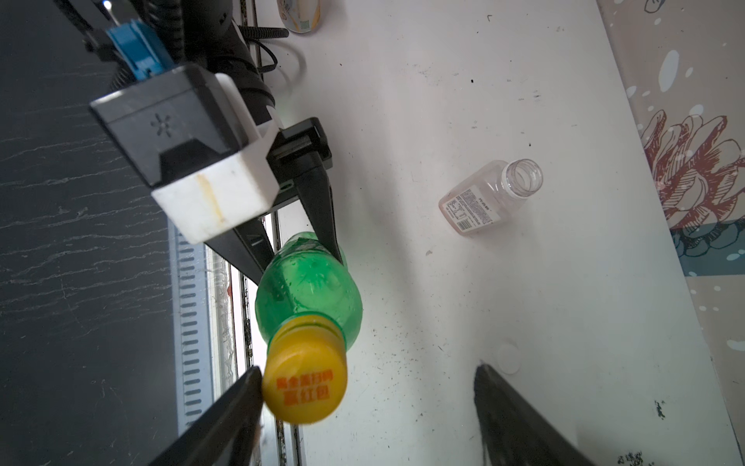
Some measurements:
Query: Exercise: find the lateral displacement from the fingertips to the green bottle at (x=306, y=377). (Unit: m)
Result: left by 0.022 meters
